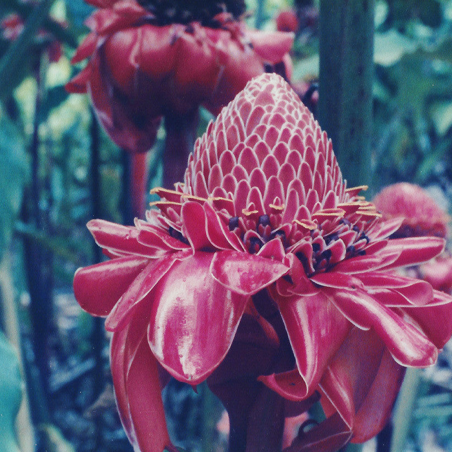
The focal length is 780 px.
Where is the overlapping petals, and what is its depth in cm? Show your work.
Position in the image: (273, 270)
Endpoints: (94, 220), (434, 361)
Size in the image = √((434 - 94)² + (361 - 220)²) = 368 px
Physical size ≈ 13.3 cm
Distance = focal length · physical size / size in the image = 780 · 13.3 / 368 = 28.2 cm
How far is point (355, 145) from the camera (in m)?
0.342
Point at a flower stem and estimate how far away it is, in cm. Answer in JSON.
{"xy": [265, 430], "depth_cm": 29.7}
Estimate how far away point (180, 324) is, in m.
0.264
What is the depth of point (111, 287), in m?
0.291
